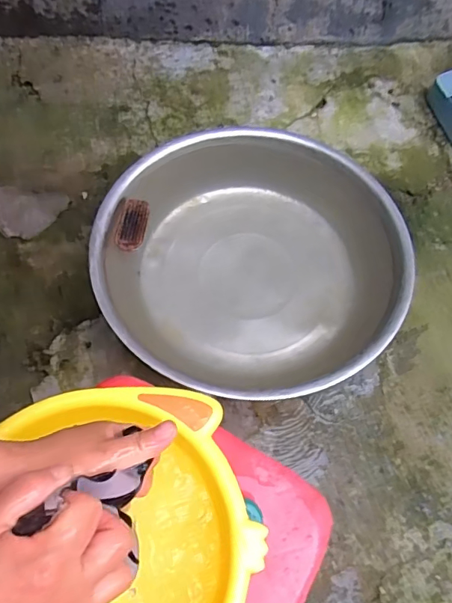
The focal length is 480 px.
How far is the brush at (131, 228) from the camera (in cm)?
103.5
